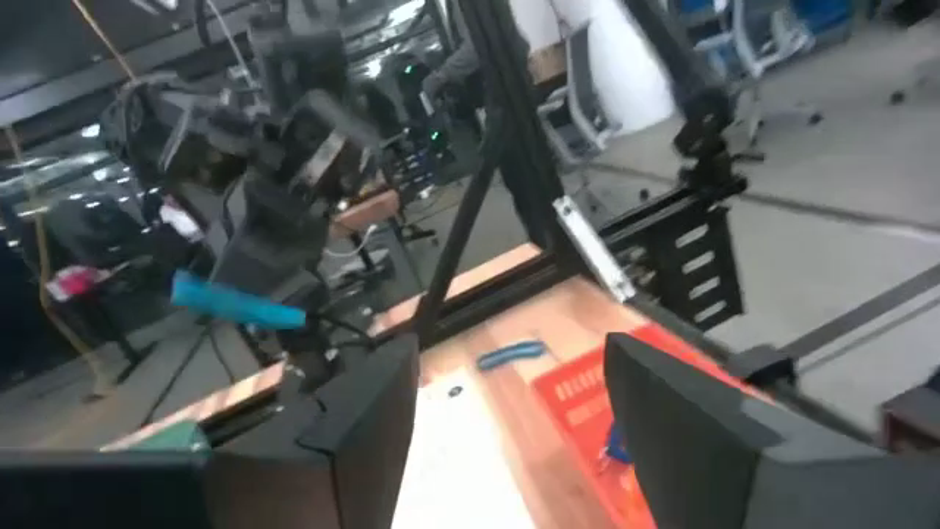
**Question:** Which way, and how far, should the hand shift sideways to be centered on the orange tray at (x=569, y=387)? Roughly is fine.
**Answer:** It's 7 centimeters to the right.

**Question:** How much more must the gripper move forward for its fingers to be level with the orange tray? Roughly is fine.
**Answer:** 23 centimeters along the approach axis.

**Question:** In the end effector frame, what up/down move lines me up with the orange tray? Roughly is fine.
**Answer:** 17 centimeters down in the wrist view.

